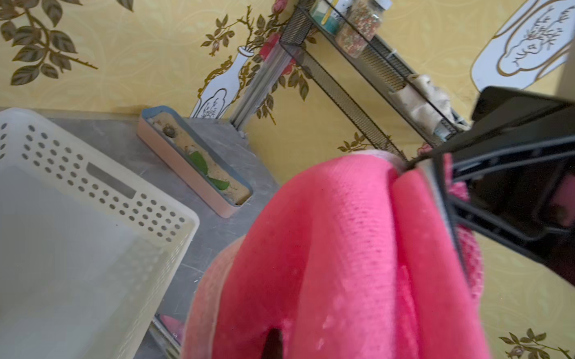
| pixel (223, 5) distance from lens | 574 millimetres |
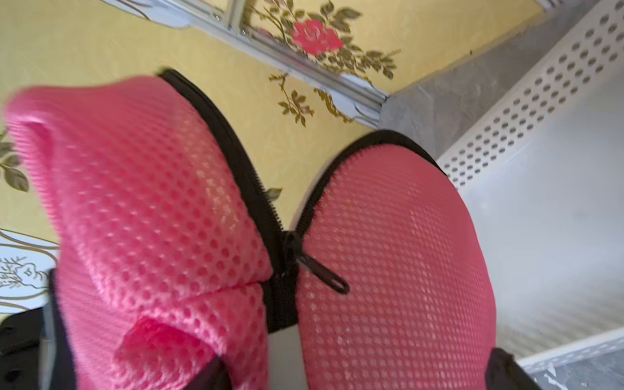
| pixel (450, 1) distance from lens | 482 millimetres |
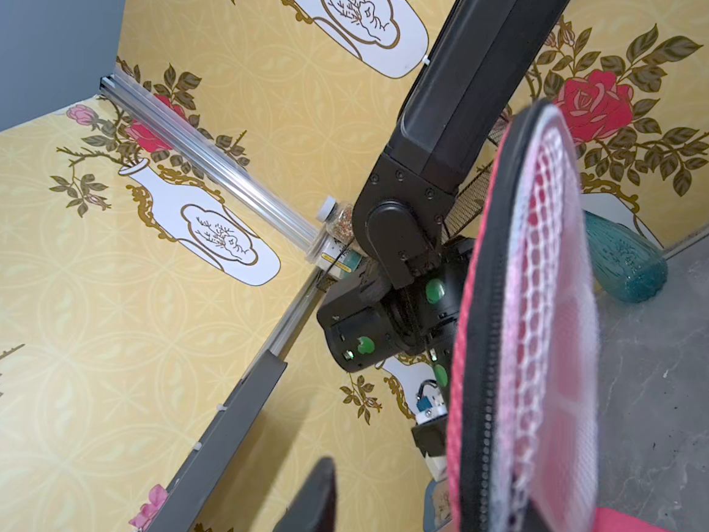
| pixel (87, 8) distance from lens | 759 millimetres |
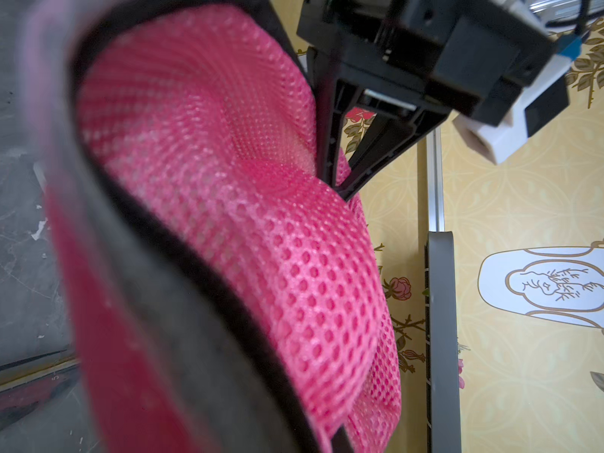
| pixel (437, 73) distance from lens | 92 millimetres |
